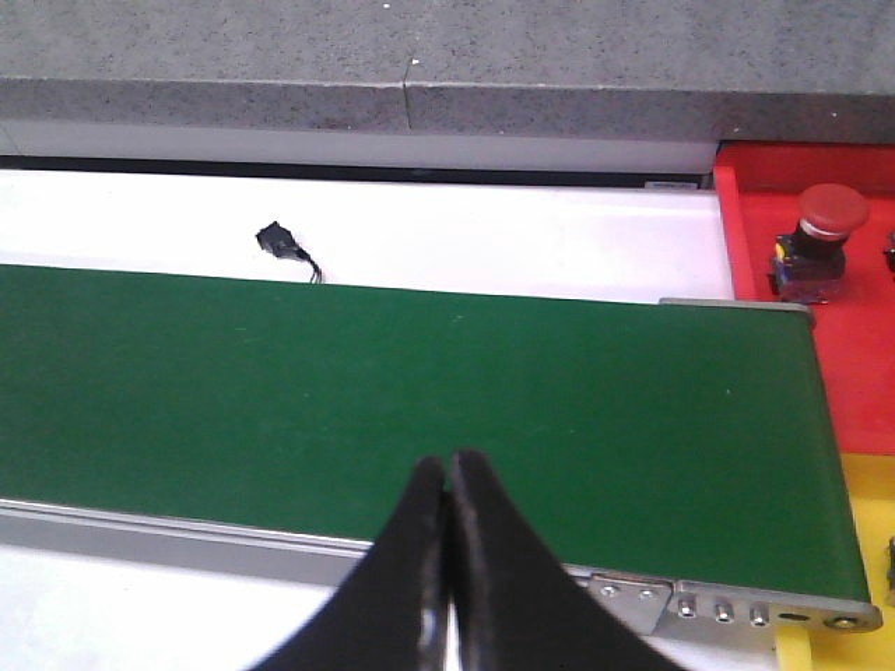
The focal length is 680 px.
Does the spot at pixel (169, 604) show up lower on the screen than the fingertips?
yes

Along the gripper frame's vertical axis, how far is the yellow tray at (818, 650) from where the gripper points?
down: 185 mm

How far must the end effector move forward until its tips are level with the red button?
about 285 mm

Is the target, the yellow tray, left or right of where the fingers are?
right

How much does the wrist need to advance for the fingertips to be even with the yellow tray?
about 144 mm

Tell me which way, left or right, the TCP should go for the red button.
right

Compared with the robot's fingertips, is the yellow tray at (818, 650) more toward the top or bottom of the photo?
bottom

